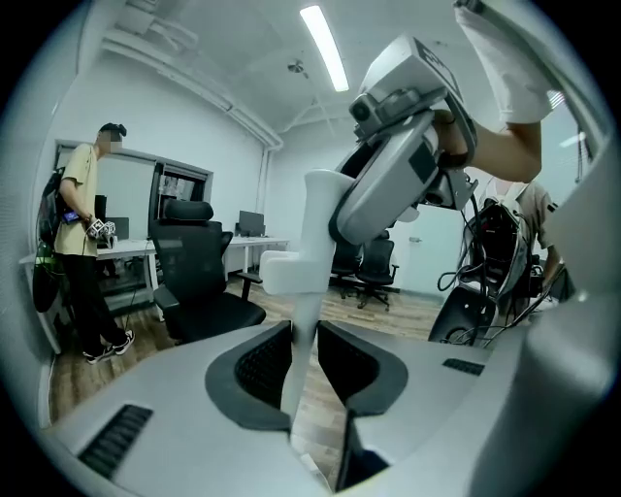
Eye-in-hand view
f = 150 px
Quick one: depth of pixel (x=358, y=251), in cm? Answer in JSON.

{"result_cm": 252.6}

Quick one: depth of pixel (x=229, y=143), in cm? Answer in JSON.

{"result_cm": 211.9}

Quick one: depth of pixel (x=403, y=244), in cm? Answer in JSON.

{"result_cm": 239.3}

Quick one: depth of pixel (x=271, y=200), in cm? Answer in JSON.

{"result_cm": 335.6}

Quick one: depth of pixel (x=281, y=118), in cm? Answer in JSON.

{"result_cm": 269.3}

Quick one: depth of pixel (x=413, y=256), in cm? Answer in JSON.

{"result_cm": 233.4}

